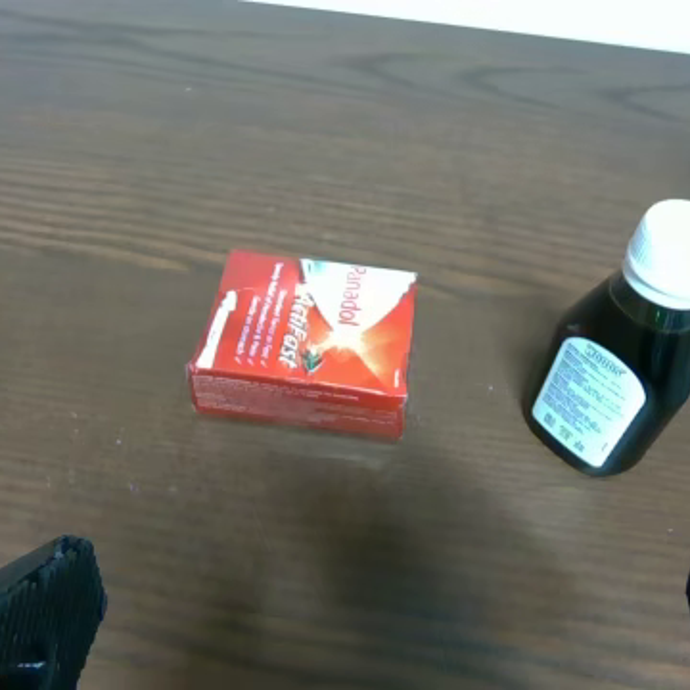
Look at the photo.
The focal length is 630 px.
Input: Scanned at equal distance, which of the red box at <301, 361> or the white cap at <685, 250> would fill fewer pixels of a time-of-flight sensor's image?
A: the red box
B: the white cap
Output: B
Input: If the white cap at <685, 250> were tagged 'large' and the red box at <301, 361> tagged 'small', would the tags be wrong?
A: no
B: yes
Output: B
